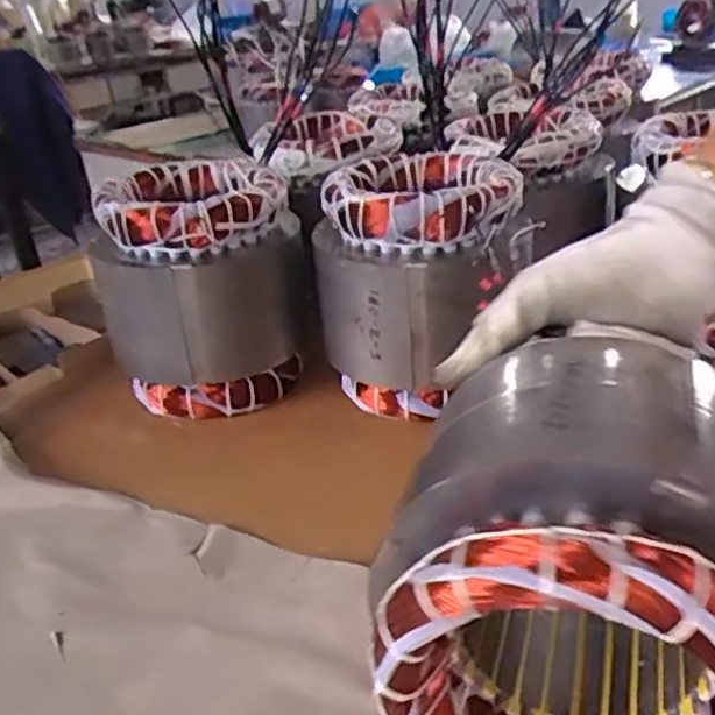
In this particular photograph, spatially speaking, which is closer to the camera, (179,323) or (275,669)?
(275,669)

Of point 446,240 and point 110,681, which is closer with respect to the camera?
point 110,681

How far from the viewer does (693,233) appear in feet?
1.08

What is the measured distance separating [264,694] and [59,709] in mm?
96

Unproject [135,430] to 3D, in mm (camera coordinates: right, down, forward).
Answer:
(-164, 54, 570)

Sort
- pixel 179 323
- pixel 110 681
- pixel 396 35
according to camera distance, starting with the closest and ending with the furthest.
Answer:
pixel 110 681, pixel 179 323, pixel 396 35

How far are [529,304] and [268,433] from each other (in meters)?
0.28

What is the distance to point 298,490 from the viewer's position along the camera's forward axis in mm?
538

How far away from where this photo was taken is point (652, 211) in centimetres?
33.8

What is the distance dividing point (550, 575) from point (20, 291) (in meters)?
1.89

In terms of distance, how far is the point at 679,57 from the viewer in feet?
7.84

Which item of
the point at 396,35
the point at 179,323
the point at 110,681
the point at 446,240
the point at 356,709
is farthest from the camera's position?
the point at 396,35

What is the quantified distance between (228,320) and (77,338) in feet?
4.51

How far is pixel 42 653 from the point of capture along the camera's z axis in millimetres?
382

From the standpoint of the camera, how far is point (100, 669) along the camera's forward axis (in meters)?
0.37

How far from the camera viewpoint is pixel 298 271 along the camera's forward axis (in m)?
0.57

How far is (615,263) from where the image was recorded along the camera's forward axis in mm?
324

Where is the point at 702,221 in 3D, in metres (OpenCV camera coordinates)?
(0.151, -0.059, 0.332)

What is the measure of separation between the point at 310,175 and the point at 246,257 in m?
0.14

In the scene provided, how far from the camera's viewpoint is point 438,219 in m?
0.47

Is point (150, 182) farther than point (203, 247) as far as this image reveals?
Yes

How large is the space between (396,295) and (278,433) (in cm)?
14.6

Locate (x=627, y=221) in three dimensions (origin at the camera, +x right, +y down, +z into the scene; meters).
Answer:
(0.120, -0.060, 0.340)
